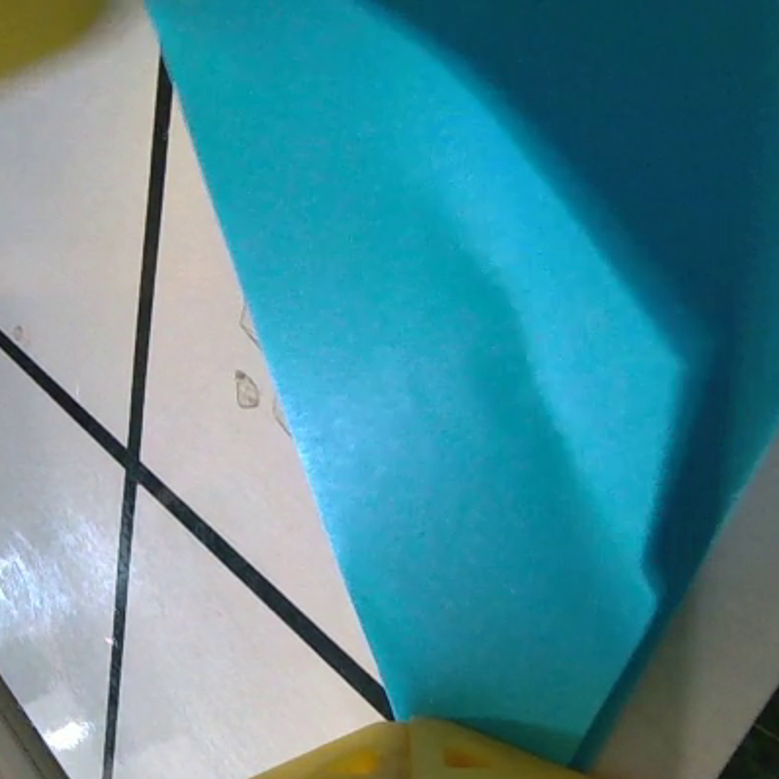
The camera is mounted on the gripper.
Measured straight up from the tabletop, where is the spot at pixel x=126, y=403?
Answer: approximately 0.0cm
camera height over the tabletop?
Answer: approximately 6.2cm
